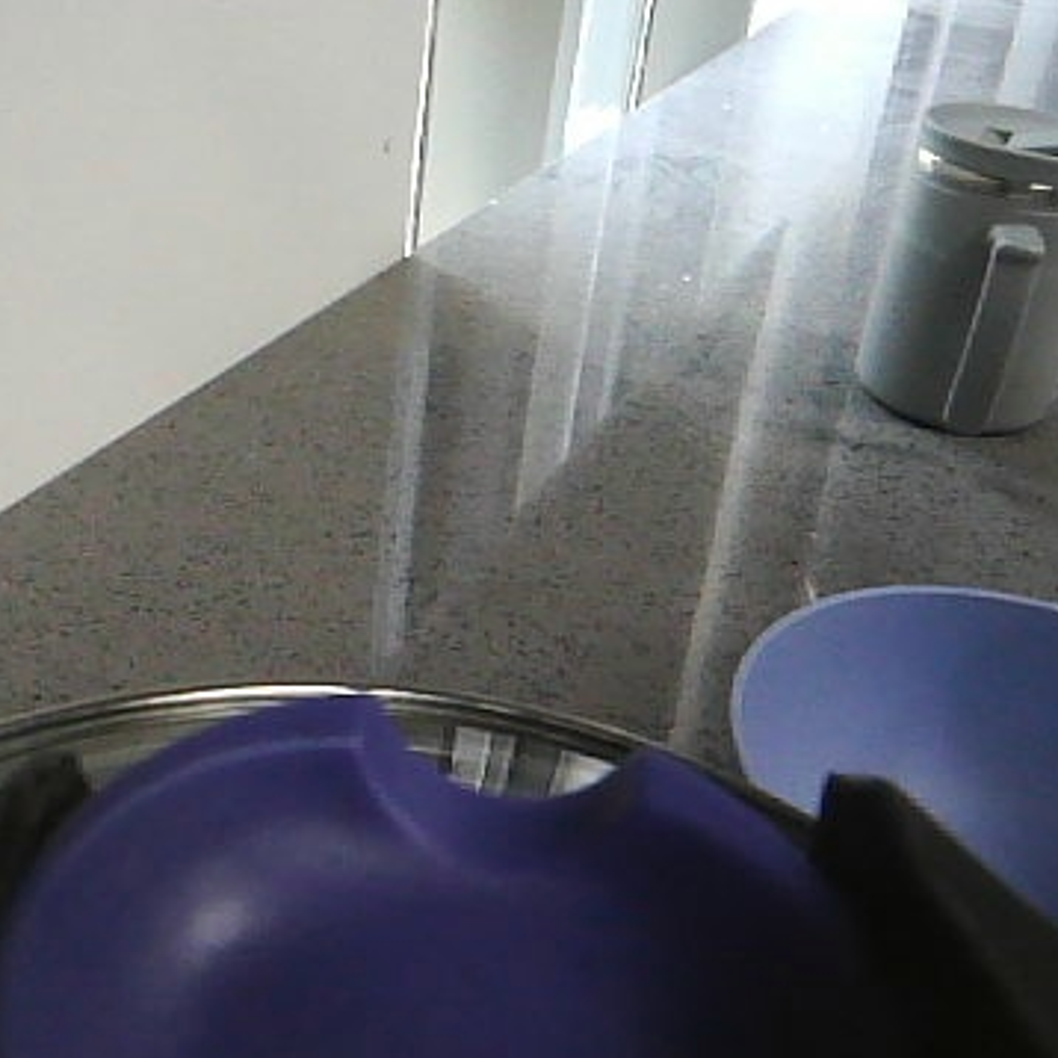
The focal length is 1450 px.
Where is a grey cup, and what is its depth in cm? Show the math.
Position in the image: (1003, 217)
Endpoints: (942, 426), (1033, 113)
Size in pixels = √((1033 - 942)² + (426 - 113)²) = 326 px
Real size ≈ 13.5 cm
Depth = focal length · real size / size in pixels = 1450 · 13.5 / 326 = 60.0 cm
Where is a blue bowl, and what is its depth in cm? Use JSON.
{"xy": [305, 979], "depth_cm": 9.0}
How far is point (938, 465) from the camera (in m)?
0.596
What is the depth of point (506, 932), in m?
0.094
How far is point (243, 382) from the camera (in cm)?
58.7
